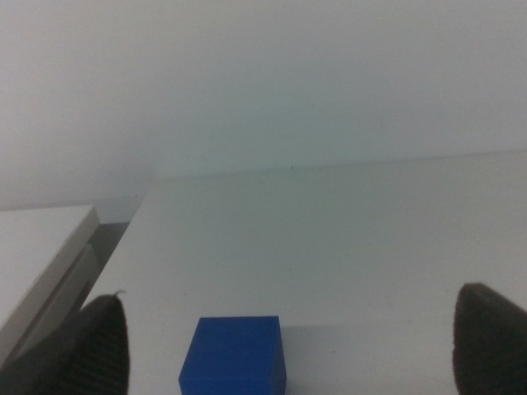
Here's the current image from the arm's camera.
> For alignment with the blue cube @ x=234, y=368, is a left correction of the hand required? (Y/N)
Y
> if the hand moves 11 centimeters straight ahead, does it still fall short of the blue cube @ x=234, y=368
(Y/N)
Y
